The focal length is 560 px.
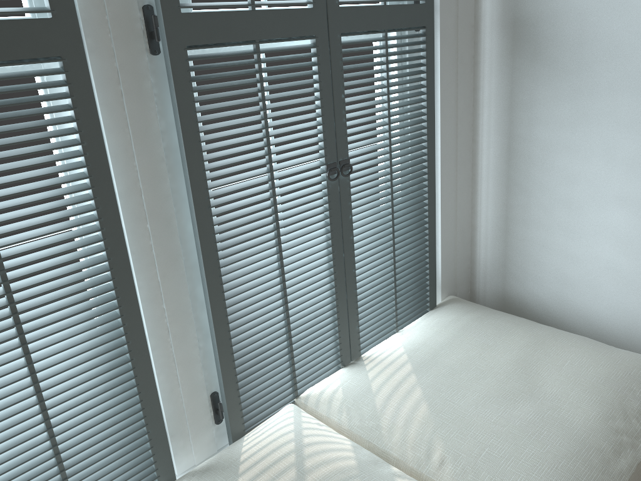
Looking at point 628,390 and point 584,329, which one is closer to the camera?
point 628,390

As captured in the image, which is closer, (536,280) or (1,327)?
(1,327)

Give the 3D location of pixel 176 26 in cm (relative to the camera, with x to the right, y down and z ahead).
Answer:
(-27, -41, 105)

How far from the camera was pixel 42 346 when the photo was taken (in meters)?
1.00

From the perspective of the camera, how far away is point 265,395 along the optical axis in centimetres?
141

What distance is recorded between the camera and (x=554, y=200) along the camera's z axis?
1.74 m

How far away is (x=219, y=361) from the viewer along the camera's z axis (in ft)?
4.22

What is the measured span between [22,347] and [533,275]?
5.04 ft

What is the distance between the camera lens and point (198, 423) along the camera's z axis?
1.35 m

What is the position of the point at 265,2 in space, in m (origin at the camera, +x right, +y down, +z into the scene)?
(-0.12, -0.51, 1.19)

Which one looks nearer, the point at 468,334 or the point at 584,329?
the point at 468,334

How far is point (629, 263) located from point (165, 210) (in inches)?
52.2

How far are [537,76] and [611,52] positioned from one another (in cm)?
21

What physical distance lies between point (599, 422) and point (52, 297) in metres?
1.19

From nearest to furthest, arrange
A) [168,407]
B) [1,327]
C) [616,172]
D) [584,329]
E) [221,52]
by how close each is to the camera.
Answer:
[1,327] → [221,52] → [168,407] → [616,172] → [584,329]

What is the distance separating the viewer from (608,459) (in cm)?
118

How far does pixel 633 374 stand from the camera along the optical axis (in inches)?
55.6

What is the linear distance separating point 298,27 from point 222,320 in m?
0.68

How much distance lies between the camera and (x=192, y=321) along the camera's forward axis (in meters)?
1.28

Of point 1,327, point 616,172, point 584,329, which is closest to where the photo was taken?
point 1,327

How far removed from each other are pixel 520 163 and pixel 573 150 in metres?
0.17

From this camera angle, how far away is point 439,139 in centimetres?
177

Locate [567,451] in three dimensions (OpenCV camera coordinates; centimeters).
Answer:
(53, 45, 119)
